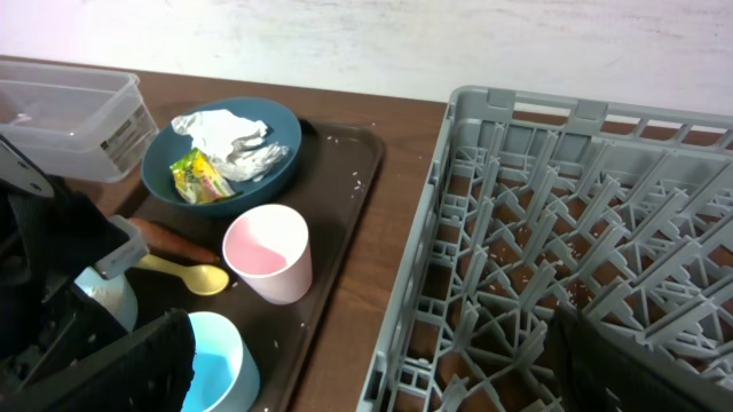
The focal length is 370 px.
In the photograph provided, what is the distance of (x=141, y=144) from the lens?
0.529 metres

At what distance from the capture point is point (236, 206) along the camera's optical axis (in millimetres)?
421

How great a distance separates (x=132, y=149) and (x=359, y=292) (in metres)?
0.382

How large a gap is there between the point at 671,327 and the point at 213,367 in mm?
387

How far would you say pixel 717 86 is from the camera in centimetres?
44.7

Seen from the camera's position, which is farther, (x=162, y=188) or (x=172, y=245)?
(x=162, y=188)

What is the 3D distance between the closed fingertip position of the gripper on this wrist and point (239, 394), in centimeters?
24.1

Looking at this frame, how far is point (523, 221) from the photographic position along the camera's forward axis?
406 mm

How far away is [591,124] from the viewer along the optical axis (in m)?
0.409

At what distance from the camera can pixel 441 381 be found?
1.044 ft

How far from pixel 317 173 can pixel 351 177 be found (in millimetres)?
45

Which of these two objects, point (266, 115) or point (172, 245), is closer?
point (172, 245)

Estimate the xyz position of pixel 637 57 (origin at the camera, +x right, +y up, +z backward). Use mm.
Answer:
(333, 178, -446)

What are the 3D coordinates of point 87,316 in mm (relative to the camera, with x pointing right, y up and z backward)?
(-199, -81, -265)

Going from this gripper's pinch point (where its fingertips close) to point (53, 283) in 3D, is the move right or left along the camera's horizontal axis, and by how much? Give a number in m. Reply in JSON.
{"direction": "left", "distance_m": 0.207}

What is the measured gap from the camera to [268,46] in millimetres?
579

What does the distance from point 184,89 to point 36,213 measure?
0.480m

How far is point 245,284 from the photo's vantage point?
0.397 meters

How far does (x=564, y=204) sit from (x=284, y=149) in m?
0.330

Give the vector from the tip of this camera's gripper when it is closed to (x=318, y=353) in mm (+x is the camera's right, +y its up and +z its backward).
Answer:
(-41, -106, -255)

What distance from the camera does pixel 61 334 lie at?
0.246m

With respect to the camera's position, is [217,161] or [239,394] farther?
[217,161]

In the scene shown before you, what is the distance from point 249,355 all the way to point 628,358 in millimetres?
287

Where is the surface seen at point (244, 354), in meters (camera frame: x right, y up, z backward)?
(-0.091, -0.115, -0.283)

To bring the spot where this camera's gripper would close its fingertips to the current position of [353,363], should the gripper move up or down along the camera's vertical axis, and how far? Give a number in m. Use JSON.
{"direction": "down", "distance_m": 0.112}

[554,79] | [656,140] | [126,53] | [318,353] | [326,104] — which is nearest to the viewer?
[318,353]

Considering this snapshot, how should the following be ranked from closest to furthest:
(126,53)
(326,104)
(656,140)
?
(656,140) < (326,104) < (126,53)
